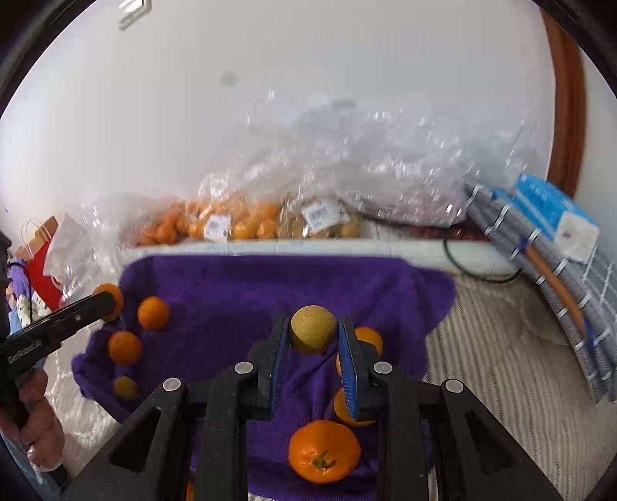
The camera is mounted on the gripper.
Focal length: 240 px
Prompt: The surface at (163, 362) — depth, in mm?
Response: 192 millimeters

Prompt: Would you say the surface at (385, 394) is behind the surface at (305, 126), depth-wise, from the camera's view?
Response: no

Prompt: Depth reading at the surface at (229, 310), in mm?
Response: 236 millimeters

Prompt: What's the depth to the surface at (183, 203), in mm?
Response: 404 millimeters

Prompt: What depth would a depth sensor at the camera report for the surface at (438, 140), in mm?
Response: 256 millimeters

Prompt: What depth does the camera see the surface at (423, 237) at, in mm?
Response: 258 millimeters

